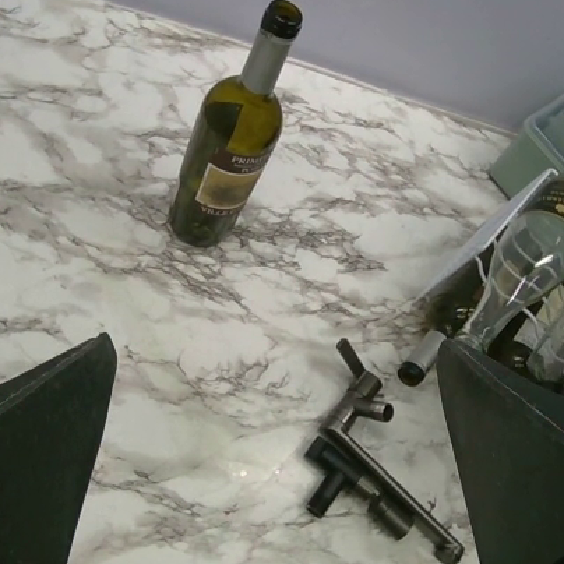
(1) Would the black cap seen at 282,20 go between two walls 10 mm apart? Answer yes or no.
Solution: No
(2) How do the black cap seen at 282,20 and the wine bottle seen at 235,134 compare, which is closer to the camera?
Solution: black cap
